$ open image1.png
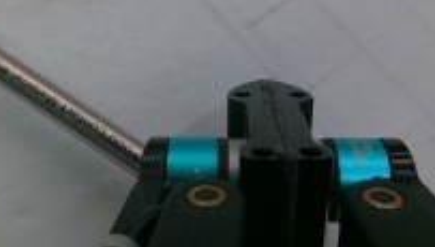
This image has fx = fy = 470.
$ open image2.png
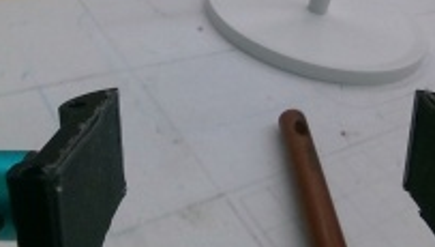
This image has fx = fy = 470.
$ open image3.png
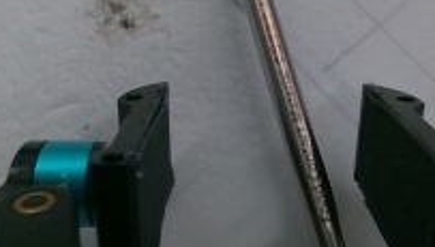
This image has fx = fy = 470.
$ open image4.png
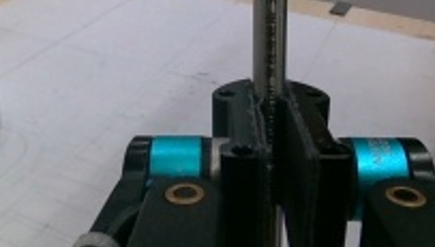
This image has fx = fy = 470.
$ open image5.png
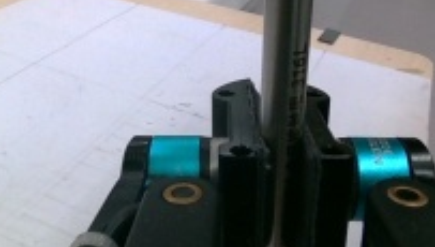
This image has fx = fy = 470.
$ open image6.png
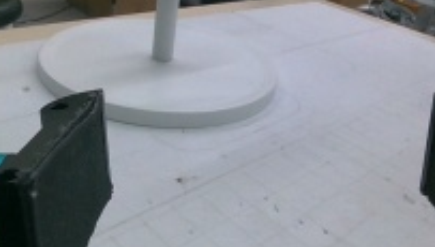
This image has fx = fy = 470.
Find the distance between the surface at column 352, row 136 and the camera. about 36.3 cm
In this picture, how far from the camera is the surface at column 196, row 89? about 37.3 cm
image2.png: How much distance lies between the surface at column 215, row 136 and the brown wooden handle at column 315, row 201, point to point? about 8.2 cm
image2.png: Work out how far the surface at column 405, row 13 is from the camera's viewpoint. about 46.4 cm
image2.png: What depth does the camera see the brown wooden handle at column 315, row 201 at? about 24.4 cm
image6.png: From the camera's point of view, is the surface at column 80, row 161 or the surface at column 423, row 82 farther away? the surface at column 423, row 82
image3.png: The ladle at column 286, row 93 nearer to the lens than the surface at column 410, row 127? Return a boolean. false
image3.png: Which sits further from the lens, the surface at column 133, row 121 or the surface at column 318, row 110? the surface at column 318, row 110
